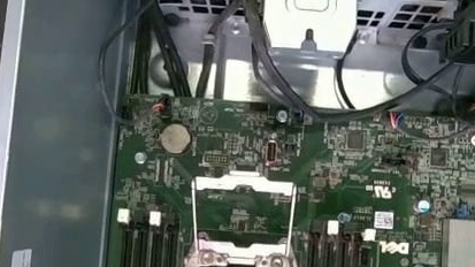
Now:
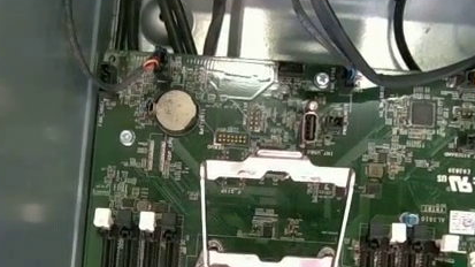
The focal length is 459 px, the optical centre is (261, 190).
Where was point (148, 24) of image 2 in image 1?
[155, 72]
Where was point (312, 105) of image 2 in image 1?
[273, 135]
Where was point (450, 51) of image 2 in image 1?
[379, 92]
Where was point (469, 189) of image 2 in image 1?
[389, 196]
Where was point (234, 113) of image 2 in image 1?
[217, 140]
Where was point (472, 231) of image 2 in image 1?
[390, 227]
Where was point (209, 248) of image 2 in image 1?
[199, 237]
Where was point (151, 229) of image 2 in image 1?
[157, 224]
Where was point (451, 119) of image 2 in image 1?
[376, 144]
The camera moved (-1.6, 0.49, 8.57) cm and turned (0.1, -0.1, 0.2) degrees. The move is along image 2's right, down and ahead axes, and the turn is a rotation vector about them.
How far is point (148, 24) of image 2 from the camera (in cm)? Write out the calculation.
Same point in image 1: (155, 72)
Lens distortion: small
With the camera's turn undone = (155, 72) rotated by (-0.1, 0.1, -0.2) degrees = (155, 73)
Disparity in y = 73 - 24 = 49 px
Pixels from centre = 73 - 190 = -117 px
Depth = (focal length · move down - pixels from centre · move ahead) / disparity = (459 · 0.49 - (-117) · 8.57) / 49 = (224.91 - (-1002.69)) / 49 = 1227.6 / 49 = 25.1 cm
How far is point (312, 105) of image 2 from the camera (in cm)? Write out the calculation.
Same point in image 1: (273, 135)
Lens distortion: small
With the camera's turn undone = (273, 135) rotated by (-0.1, 0.1, -0.2) degrees = (274, 136)
Disparity in x = 274 - 312 = -38 px
Pixels from centre = 274 - 261 = 13 px
Depth = (focal length · move right - pixels from centre · move ahead) / disparity = (459 · (-1.6) - 13 · 8.57) / (-38) = (-734.4 - 111.41) / (-38) = -845.81 / (-38) = 22.3 cm
